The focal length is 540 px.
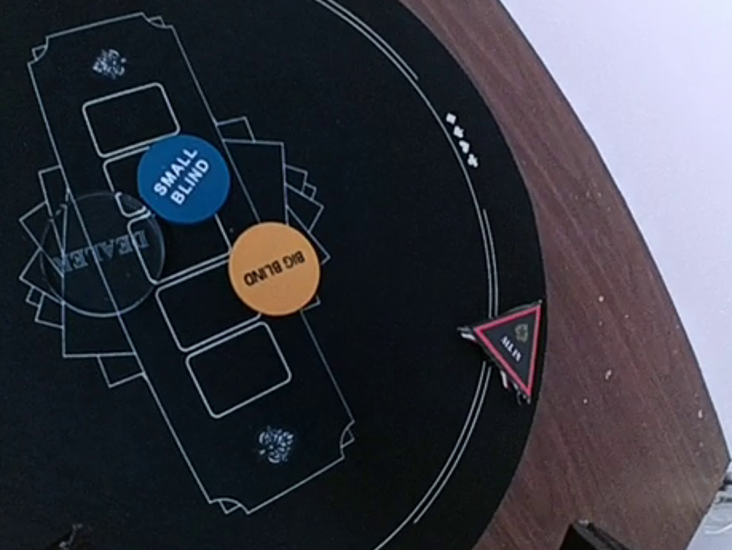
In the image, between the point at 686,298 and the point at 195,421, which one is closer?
the point at 195,421

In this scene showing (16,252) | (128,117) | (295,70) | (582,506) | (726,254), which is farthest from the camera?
(726,254)

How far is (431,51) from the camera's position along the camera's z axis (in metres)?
0.367

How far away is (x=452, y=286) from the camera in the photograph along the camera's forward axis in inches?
12.93

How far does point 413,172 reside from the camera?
0.333m

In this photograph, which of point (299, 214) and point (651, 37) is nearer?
point (299, 214)

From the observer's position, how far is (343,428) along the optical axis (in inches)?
10.87

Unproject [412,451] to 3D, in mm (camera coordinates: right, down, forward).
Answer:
(27, 99, 292)

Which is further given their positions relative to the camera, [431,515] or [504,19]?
[504,19]

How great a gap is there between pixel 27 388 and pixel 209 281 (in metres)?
0.103

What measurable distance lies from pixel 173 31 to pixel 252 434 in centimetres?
22.7

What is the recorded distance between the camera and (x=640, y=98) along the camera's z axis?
0.395 metres

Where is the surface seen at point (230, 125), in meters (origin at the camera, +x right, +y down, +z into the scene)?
(-0.073, -0.082, 0.282)

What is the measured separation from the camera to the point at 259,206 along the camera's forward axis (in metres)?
0.280

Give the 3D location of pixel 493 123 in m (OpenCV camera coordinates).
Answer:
(0.094, -0.110, 0.379)

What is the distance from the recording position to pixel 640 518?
14.93 inches

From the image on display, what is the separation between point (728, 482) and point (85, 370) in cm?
62.5

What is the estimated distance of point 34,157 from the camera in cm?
22.8

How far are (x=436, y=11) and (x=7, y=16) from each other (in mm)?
303

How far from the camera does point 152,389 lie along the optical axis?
0.771ft

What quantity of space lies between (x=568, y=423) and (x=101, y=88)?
36.4 centimetres

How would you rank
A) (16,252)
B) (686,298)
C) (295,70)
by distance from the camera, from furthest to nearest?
1. (686,298)
2. (295,70)
3. (16,252)

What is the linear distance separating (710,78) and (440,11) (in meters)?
0.218
